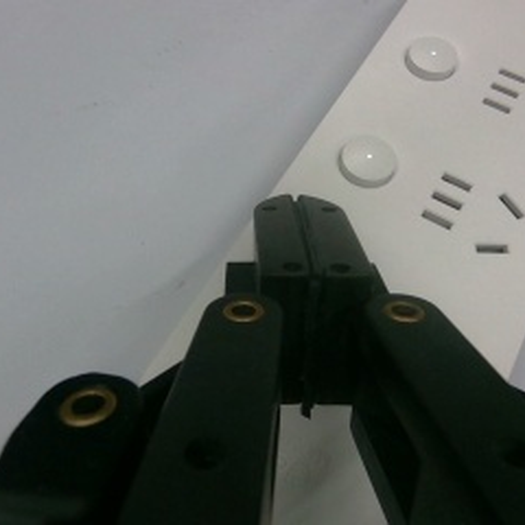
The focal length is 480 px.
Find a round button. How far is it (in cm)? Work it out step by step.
Position in the image: (432, 60)
Opposite edges: (405, 59), (456, 59)
Size in pixels = 456 - 405 = 51 px
Actual size: about 1.5 cm
Depth = focal length * actual size / size in pixels = 480 * 1.5 / 51 = 14.1 cm
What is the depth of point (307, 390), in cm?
8.4
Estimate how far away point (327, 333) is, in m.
0.08
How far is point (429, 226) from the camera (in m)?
0.12
